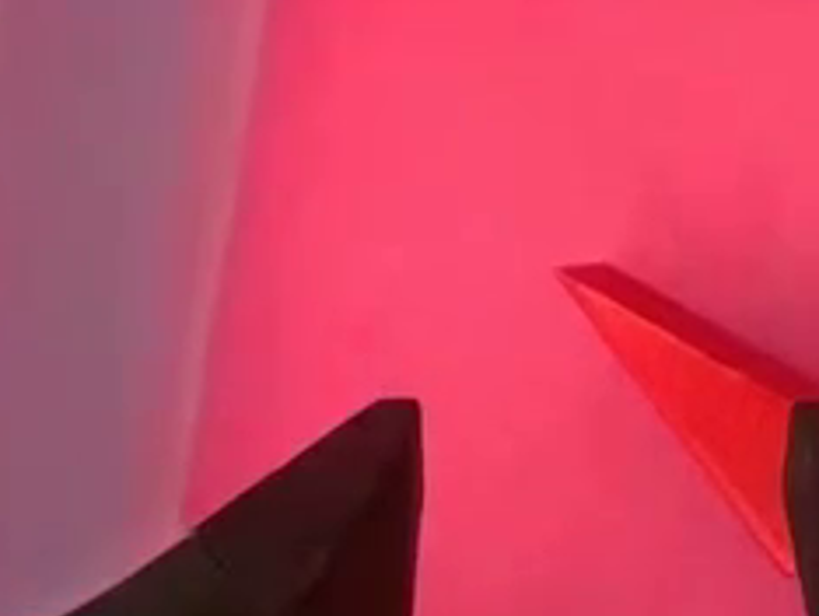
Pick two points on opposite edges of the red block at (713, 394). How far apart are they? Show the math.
Physical size ≈ 2.1 cm
Opposite edges: (670, 428), (768, 353)
Size in pixels = √((768 − 670)² + (428 − 353)²) = 123 px
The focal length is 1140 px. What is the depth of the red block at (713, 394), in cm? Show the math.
Distance = focal length × physical size ÷ size in pixels = 1140 × 2.1 ÷ 123 = 19.5 cm
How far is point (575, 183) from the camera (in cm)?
21.6
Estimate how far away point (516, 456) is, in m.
0.221
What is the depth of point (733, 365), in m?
0.186
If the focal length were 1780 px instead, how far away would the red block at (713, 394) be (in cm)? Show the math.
Distance = focal length × physical size ÷ size in pixels = 1780 × 2.1 ÷ 123 = 30.4 cm
